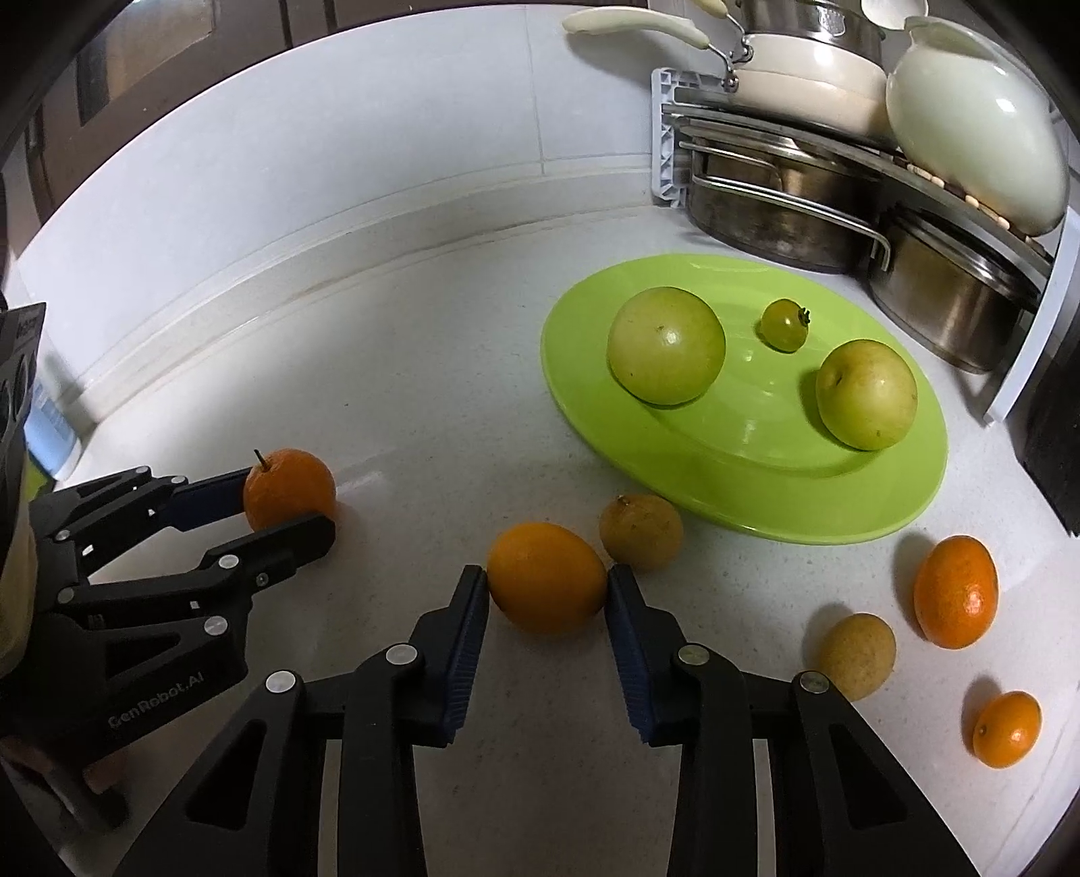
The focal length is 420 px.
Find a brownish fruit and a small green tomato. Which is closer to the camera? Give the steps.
Brownish fruit: pixel (642, 530), depth: about 12.1 cm
Small green tomato: pixel (784, 326), depth: about 18.6 cm
Compare the depths: 12.1 < 18.6
Closer to the camera: brownish fruit
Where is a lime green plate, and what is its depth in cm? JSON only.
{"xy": [735, 499], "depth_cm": 13.1}
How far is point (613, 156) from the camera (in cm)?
35.3
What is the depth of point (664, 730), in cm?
6.3
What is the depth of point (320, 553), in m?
0.14
